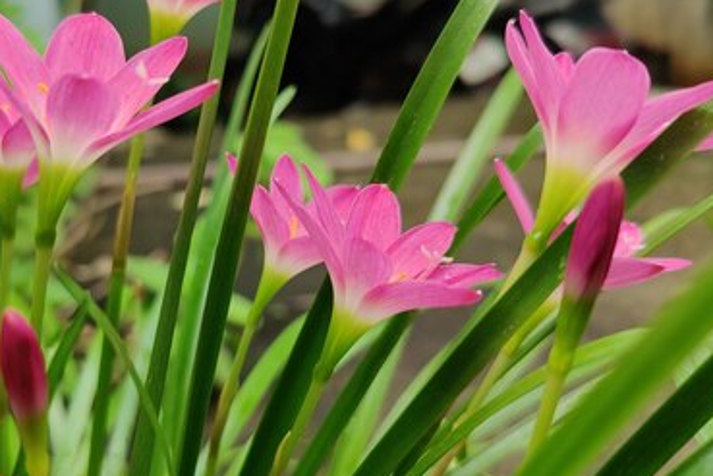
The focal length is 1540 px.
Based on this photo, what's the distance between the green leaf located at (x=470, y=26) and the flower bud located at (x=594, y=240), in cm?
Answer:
11 centimeters.
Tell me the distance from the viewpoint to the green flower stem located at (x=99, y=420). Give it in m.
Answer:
0.40 meters.
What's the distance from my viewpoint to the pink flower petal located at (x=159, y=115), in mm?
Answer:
323 millimeters.
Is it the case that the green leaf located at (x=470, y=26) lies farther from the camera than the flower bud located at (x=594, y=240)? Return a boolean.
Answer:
True
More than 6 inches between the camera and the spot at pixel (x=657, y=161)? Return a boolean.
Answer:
True
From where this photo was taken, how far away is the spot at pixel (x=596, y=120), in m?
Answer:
0.33 meters.
